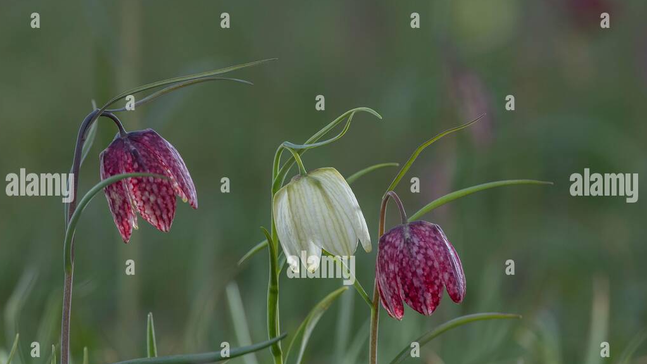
Prompt: What's the 3D distance the thin stalk at 64,316 to the flower petal at 118,194? Use a full sentence.
Response: Between the thin stalk at 64,316 and the flower petal at 118,194, the distance is 2.2 inches.

Prompt: What's the 3D distance the spot at pixel 425,292 to the flower bud shape at 145,187? Use a full sentence.
Response: Between the spot at pixel 425,292 and the flower bud shape at 145,187, the distance is 4.3 inches.

Prompt: What's the 3D distance the spot at pixel 418,269 to the spot at pixel 299,197? Use a full sentence.
Response: Between the spot at pixel 418,269 and the spot at pixel 299,197, the distance is 1.9 inches.

Prompt: How far does the flower bud shape at 145,187 lie from the point of view of this shot? Use a full sentence.
Response: The flower bud shape at 145,187 appears at a camera distance of 18.4 inches.

Prompt: How far from the camera would you say the thin stalk at 64,316 is? Use a full sentence.
Response: Relative to the camera, the thin stalk at 64,316 sits at a depth of 17.1 inches.

Prompt: Camera distance of the flower petal at 118,194? Use a full sentence.
Response: The range from the camera to the flower petal at 118,194 is 18.3 inches.

Prompt: How far into the scene is the spot at pixel 313,224, counting from the camera? Use a full sentence.
Response: The estimated depth of the spot at pixel 313,224 from the camera is 17.5 inches.

Prompt: Tell me how far into the scene the spot at pixel 418,269 sits, measured from the camera. Tell me briefly.
Response: The depth of the spot at pixel 418,269 is 17.7 inches.

